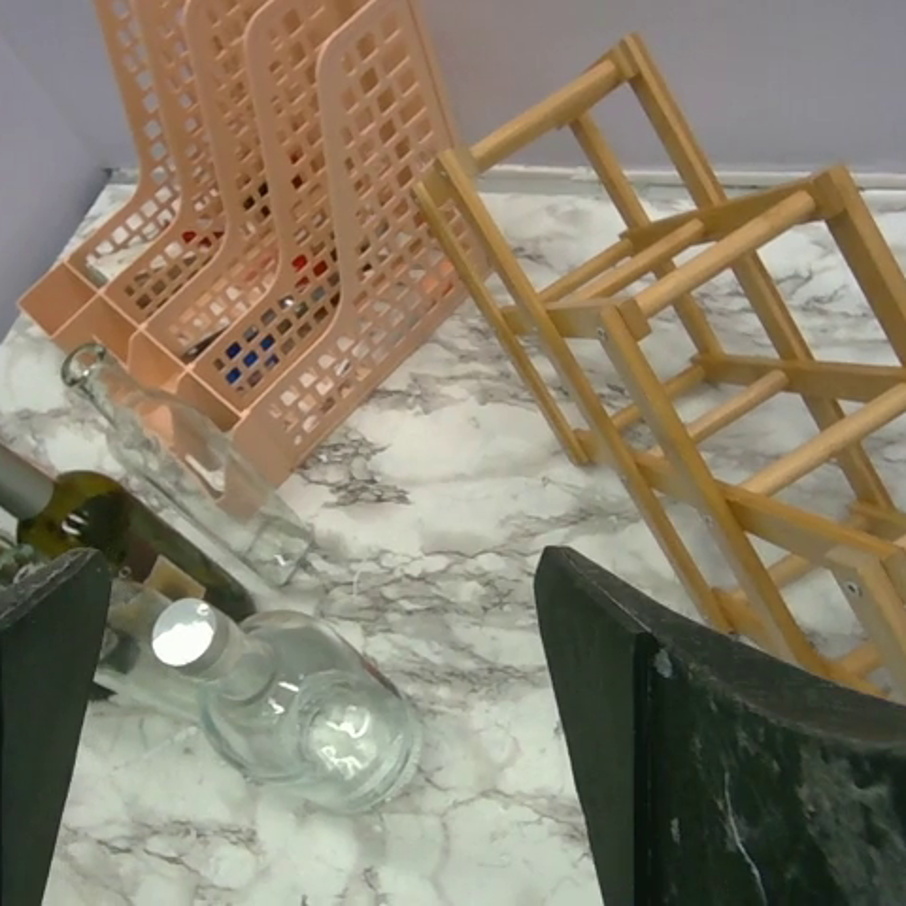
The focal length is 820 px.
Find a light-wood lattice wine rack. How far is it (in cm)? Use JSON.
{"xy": [880, 546], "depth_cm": 28.1}
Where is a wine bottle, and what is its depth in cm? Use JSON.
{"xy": [74, 510], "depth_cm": 46.7}
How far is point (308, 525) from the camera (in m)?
0.66
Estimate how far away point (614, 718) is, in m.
0.11
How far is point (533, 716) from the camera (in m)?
0.53
